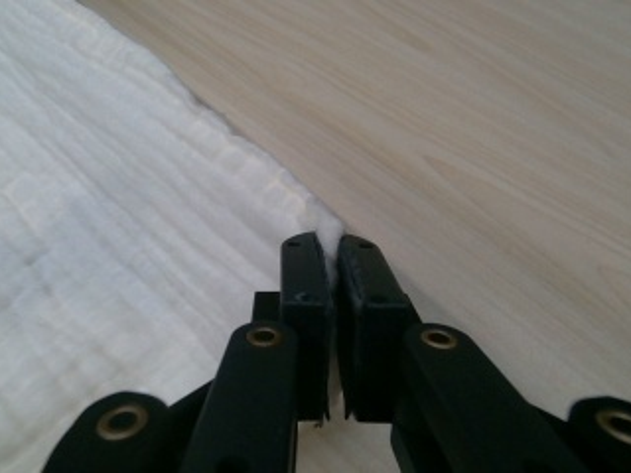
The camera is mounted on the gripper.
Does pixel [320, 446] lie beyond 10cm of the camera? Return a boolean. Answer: True
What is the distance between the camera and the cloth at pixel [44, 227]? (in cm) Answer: 15.9cm
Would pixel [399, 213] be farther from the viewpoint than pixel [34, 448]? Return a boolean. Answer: True
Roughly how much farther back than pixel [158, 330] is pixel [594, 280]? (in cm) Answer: 2.3cm
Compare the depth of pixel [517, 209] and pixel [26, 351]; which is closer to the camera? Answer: Pixel [26, 351]
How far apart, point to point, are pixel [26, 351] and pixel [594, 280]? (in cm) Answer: 19.6cm
